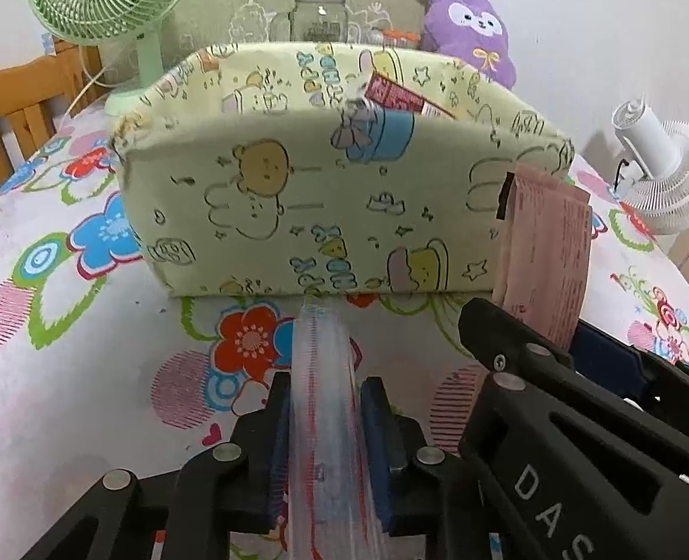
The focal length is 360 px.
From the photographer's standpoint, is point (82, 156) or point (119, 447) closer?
point (119, 447)

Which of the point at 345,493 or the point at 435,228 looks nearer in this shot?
the point at 345,493

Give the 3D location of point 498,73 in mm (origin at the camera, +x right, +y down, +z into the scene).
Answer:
(227, -299, 431)

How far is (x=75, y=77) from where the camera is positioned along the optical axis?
1.367 feet

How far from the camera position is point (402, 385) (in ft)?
0.515

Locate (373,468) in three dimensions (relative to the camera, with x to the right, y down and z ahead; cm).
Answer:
(0.7, 4.2, 7.4)

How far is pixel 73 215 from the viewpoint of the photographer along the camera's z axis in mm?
227

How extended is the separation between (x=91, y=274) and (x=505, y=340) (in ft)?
0.736

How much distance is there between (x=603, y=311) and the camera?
0.199 meters

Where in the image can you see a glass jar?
[321,17]

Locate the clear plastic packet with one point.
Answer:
(329, 445)

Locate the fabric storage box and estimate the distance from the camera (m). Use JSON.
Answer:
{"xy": [321, 186], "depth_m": 0.134}

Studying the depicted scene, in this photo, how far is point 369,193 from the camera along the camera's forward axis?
140 mm

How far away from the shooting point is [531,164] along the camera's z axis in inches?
5.21

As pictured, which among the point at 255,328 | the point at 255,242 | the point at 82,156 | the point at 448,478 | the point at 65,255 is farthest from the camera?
the point at 82,156

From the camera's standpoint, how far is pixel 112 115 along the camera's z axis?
15.01 inches

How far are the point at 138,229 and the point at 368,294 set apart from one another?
118mm

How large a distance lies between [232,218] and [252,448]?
3.67 inches

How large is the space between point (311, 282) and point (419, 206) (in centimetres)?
6.3

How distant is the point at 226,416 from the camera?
0.460ft
